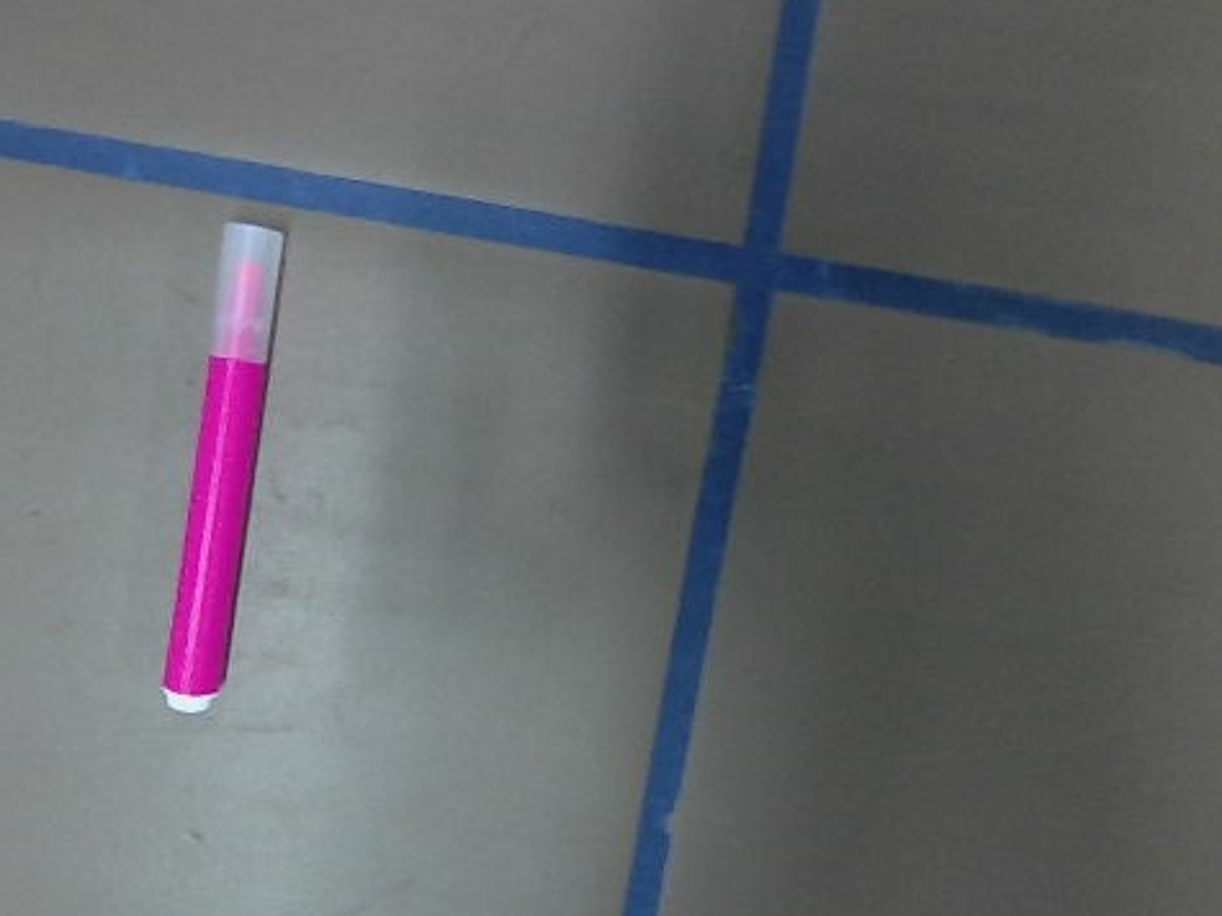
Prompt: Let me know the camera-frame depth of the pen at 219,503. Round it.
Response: Approximately 33 centimeters.

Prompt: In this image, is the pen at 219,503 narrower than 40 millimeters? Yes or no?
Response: Yes.

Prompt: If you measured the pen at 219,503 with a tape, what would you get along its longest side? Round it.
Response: It comes to about 14 centimeters.

